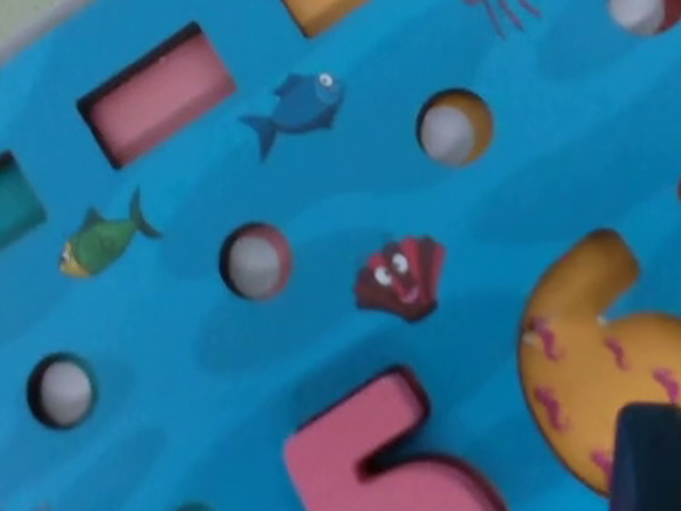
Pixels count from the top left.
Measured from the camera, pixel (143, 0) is 19.7 cm away.
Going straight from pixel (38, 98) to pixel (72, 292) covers 3.6 cm.
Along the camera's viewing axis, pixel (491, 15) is 18.2 cm out.
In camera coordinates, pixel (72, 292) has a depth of 19.8 cm.
